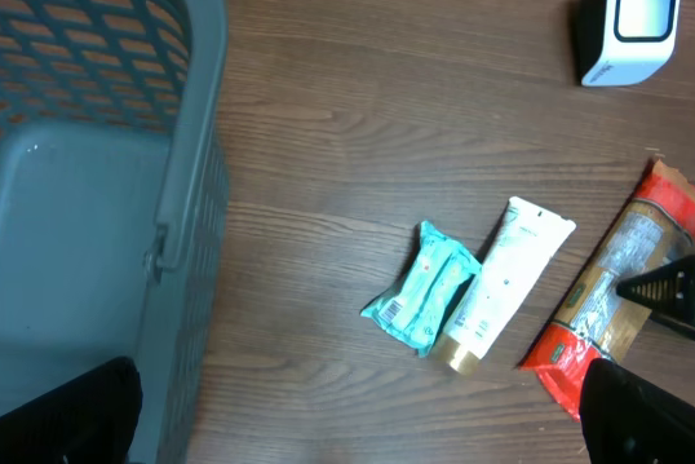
I need to move sideways to line up with the tube @ (535, 230), and the move is 199 mm to the right.
The TCP must translate sideways to align with the teal packet @ (406, 310), by 54 mm to the right.
The forward distance from the fingertips along the gripper's pointing direction to the teal packet @ (406, 310) is 291 mm.
Measured along the approach axis, the fingertips are short of the tube @ (535, 230) by 346 mm.
